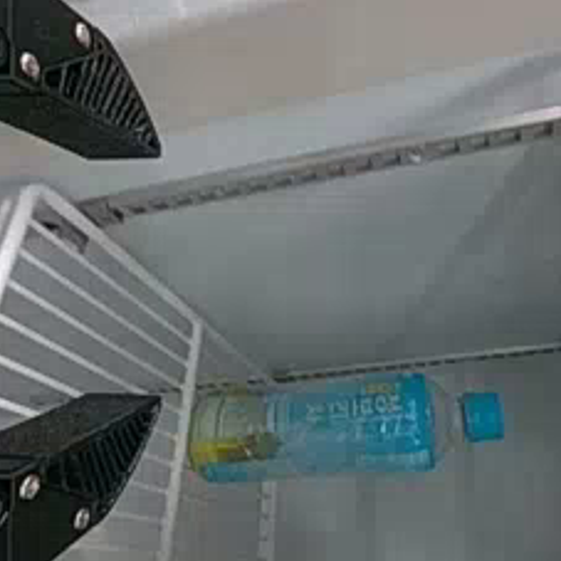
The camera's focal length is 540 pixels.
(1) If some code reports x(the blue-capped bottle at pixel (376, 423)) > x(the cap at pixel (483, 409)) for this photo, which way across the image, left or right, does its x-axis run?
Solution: Left
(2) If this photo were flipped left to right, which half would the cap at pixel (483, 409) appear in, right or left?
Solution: Left
